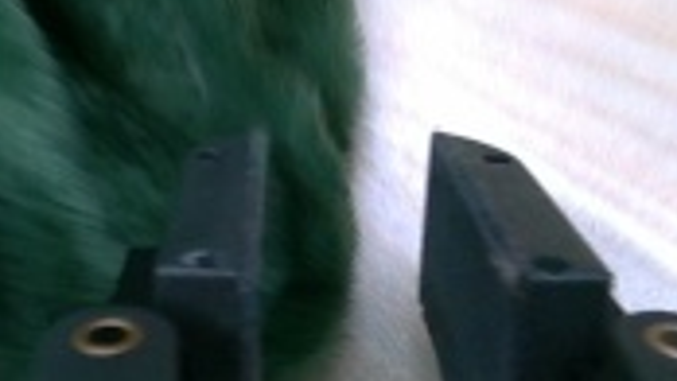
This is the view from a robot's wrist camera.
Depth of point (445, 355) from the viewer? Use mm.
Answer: 103 mm.
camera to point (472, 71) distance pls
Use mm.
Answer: It's about 141 mm away.
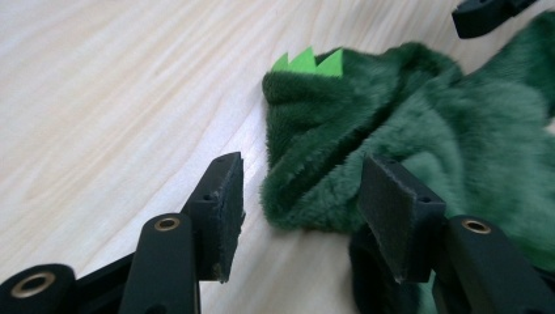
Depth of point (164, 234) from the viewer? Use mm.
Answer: 65 mm.
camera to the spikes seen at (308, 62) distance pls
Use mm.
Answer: It's about 161 mm away.
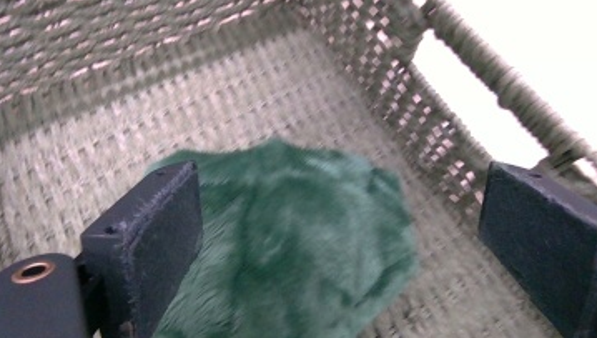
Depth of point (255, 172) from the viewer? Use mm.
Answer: 171 mm.
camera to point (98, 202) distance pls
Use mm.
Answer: It's about 241 mm away.
